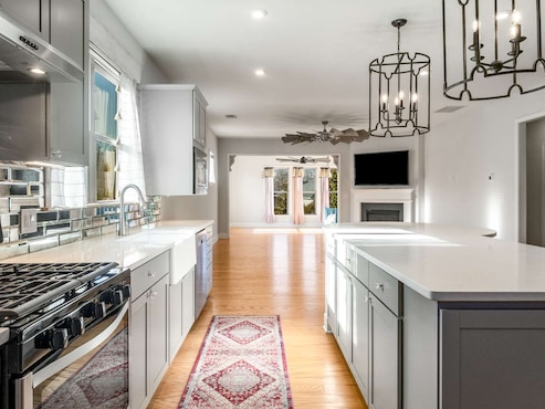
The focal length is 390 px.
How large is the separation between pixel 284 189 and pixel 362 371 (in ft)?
38.4

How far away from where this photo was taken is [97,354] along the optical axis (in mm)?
1342

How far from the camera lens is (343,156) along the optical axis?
970 cm

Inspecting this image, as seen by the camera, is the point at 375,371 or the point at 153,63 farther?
the point at 153,63

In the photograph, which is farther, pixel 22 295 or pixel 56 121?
pixel 56 121

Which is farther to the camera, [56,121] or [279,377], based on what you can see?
[279,377]

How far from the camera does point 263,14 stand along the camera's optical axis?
3.02 metres

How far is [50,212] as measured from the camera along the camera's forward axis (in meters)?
2.09

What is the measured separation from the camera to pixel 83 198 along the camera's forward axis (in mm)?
2370

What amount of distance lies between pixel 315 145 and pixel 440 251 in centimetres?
789

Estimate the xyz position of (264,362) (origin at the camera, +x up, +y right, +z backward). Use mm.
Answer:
(-1094, -54, -2756)

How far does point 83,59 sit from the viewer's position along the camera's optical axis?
202 cm

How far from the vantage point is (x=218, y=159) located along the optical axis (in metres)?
9.69

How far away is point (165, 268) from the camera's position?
235 cm

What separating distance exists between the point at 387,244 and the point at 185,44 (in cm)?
265

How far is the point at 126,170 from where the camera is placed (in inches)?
130

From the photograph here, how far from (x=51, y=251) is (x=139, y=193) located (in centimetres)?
99

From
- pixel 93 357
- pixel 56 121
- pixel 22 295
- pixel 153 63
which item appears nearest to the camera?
pixel 22 295

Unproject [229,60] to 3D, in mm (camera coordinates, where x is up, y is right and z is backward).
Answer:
(1524, -455, -4101)

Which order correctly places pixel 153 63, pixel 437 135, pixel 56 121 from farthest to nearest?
pixel 437 135, pixel 153 63, pixel 56 121

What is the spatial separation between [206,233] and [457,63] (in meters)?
3.35

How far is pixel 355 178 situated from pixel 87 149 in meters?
8.05

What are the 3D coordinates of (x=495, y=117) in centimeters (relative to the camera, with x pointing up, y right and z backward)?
(135, 345, -609)
